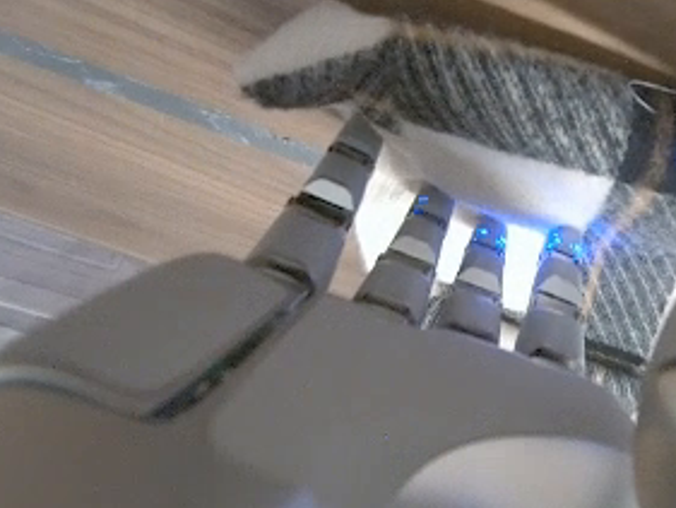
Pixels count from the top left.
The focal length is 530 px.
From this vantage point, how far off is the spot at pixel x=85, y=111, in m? That's 0.275 m.
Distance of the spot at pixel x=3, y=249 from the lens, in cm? Close to 50.0 cm.
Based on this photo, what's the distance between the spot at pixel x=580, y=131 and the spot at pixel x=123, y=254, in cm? ~42.3 cm
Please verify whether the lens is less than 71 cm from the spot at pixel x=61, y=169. yes
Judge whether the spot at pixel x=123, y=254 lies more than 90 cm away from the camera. no
